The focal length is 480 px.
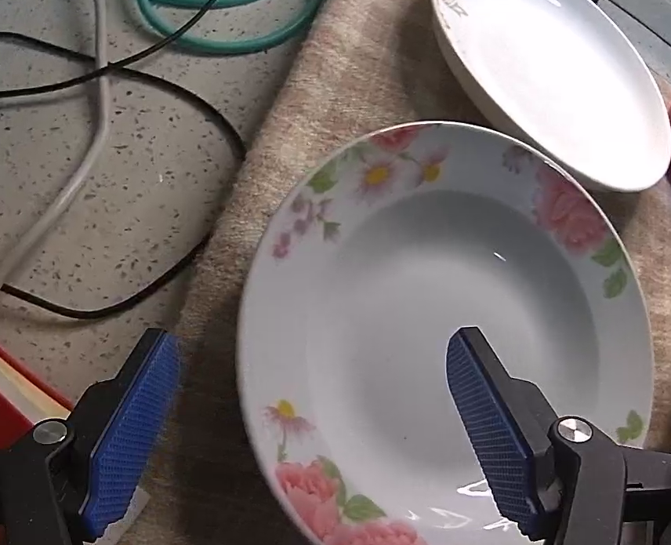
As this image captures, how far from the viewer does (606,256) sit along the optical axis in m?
0.195

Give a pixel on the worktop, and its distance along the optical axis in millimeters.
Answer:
(27, 174), 184 millimeters

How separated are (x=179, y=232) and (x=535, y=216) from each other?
0.154 metres

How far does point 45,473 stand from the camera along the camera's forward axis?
6.4 centimetres

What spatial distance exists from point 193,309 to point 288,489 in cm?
7.0

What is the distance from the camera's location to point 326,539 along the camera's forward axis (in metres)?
0.125

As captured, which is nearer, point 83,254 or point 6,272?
point 6,272

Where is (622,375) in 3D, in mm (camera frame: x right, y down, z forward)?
(126, 49, 184)

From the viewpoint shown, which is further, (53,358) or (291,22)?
(291,22)

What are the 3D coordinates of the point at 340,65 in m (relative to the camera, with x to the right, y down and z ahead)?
(0.003, -0.097, 0.212)

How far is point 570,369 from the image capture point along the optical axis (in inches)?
7.63

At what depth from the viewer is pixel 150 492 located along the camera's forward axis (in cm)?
14.1

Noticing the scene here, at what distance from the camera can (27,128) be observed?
0.620 feet

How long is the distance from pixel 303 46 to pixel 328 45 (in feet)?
0.039

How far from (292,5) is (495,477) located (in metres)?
0.274

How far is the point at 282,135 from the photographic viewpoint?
193 millimetres

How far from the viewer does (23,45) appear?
0.200 m

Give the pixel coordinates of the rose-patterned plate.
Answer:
[442,339]

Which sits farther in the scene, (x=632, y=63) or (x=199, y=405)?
(x=632, y=63)
